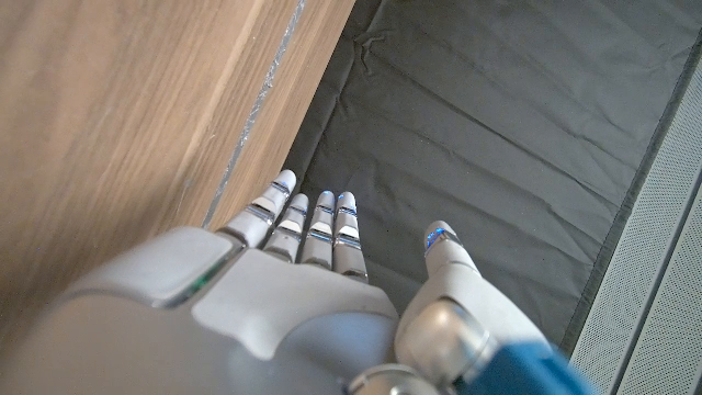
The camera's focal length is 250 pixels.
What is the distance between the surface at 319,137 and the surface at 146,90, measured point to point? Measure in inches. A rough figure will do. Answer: about 16 in
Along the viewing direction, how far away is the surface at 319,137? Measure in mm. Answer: about 536 mm
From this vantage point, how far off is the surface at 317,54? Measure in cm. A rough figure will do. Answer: about 42 cm
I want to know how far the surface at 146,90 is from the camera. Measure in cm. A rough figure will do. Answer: about 13 cm
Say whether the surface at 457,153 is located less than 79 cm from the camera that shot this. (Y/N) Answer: Y
